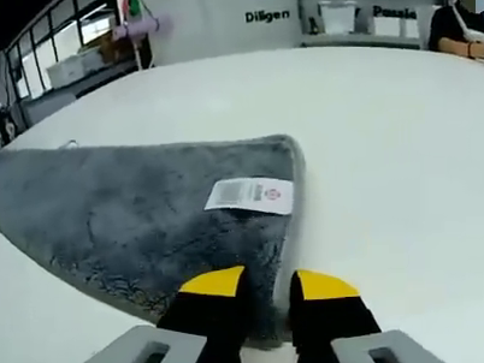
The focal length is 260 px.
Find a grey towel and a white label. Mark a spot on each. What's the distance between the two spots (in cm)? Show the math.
Grey towel: pixel (111, 218), depth ~ 15.6 cm
White label: pixel (255, 194), depth ~ 15.6 cm
Gap in the image plane ~ 10.6 cm
Depth gap = 15.6 - 15.6 = 0.0 cm
Total distance = sqrt(gap in the image plane**2 + depth gap**2) = sqrt(10.6**2 + 0.0**2) = 10.6 cm
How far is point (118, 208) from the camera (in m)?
0.16
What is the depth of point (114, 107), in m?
0.51
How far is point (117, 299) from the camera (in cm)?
10.5
